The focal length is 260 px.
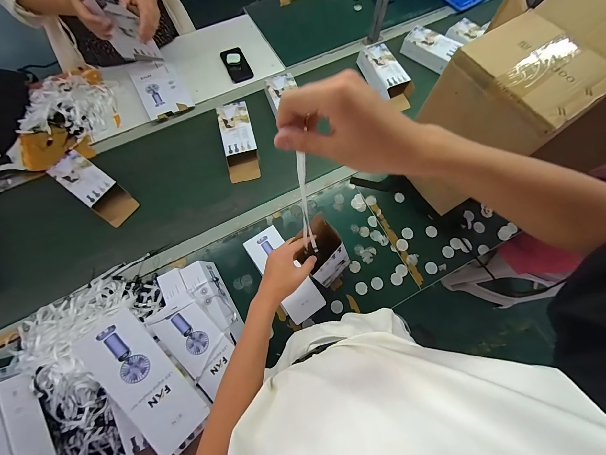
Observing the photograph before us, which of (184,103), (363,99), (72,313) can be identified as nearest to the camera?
(363,99)

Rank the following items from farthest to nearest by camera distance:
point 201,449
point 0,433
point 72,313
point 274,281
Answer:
point 72,313
point 0,433
point 274,281
point 201,449

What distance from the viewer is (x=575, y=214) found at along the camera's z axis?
22.5 centimetres

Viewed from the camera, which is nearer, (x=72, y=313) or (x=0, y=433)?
(x=0, y=433)

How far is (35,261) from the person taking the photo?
773mm

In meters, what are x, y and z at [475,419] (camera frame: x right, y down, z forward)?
(0.132, 0.147, 0.199)

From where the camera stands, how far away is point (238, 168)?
0.799 metres

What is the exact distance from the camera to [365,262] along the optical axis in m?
0.740

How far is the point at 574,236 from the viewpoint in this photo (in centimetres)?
23.9

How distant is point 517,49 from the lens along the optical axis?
45.2cm

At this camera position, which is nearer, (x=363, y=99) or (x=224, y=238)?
(x=363, y=99)

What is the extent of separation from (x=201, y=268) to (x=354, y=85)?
0.563 metres

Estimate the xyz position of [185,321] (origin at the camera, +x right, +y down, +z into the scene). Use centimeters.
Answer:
(-25.0, 20.1, 55.0)

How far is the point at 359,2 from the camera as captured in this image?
3.385ft

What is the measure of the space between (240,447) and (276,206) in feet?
1.932

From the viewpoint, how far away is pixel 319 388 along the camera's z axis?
30.6cm

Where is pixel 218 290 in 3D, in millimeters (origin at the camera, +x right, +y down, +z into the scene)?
(-211, 156, 642)

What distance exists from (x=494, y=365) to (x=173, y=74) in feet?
3.660

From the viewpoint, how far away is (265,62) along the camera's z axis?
92.9cm

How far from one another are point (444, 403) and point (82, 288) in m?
0.856

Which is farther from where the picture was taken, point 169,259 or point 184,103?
point 184,103

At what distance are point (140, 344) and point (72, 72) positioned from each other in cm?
99.8

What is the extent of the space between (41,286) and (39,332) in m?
0.245
